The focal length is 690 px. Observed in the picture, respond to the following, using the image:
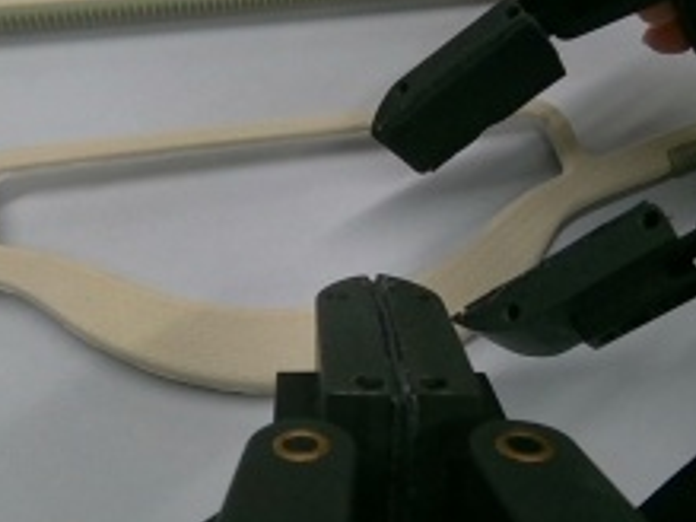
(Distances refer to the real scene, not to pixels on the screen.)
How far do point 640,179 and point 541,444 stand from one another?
5.32 inches

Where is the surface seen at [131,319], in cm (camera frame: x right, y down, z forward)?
(-4.7, 1.3, 14.8)

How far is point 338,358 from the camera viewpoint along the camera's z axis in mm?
84

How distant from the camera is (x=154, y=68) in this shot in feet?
0.625

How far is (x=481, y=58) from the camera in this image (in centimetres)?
15.3

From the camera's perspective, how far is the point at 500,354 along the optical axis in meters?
0.159

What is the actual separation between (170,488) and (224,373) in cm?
2.6

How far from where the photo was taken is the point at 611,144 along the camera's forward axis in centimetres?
19.4

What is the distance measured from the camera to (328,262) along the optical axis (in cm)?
16.5

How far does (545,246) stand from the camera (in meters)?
0.172

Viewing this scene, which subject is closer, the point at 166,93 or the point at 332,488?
the point at 332,488

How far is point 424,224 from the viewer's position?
0.174 m

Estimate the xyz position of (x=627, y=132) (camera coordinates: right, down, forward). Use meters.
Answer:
(0.077, -0.035, 0.198)

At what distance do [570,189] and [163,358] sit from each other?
10.9 cm

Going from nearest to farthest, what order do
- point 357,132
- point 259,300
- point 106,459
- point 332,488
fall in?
point 332,488, point 106,459, point 259,300, point 357,132

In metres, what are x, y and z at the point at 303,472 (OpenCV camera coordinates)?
(-0.004, 0.021, 0.067)

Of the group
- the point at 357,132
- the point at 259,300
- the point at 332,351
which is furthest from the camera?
the point at 357,132

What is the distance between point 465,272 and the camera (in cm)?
16.5

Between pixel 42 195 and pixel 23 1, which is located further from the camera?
pixel 23 1

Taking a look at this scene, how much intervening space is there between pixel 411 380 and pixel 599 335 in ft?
0.234

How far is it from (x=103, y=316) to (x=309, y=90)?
0.086 m

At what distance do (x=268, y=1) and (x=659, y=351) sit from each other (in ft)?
0.468
